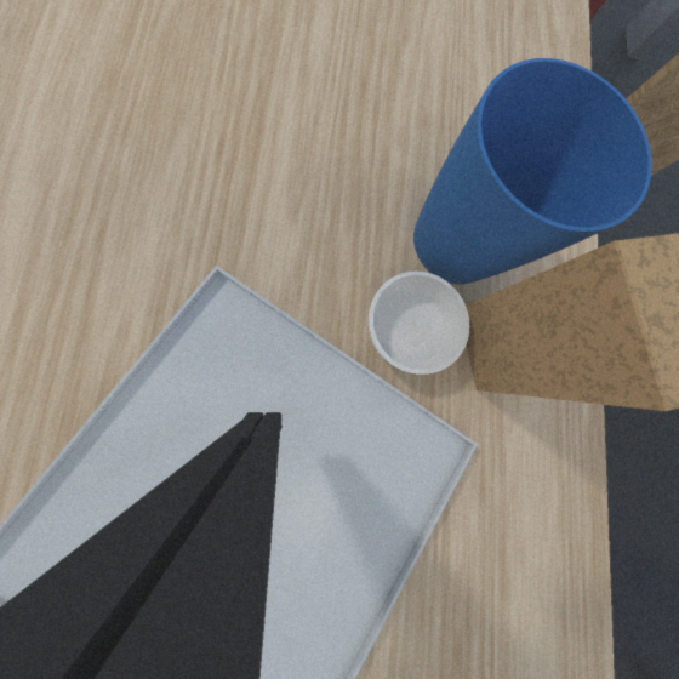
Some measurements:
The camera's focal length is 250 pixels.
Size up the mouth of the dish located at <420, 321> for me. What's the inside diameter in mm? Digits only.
70

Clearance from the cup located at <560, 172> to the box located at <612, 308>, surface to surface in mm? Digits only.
11

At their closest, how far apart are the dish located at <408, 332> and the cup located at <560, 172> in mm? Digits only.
10

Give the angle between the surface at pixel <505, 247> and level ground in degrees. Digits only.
87

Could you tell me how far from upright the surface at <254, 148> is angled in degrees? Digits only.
90

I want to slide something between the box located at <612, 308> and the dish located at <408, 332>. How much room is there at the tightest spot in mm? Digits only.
9

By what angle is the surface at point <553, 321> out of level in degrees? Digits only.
90

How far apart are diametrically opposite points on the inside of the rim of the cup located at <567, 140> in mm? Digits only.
92

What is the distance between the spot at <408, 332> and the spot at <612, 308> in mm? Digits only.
114

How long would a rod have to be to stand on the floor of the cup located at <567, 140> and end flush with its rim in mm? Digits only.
96

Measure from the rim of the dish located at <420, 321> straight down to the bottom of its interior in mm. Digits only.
21

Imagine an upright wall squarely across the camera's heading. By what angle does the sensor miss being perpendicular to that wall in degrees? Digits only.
10

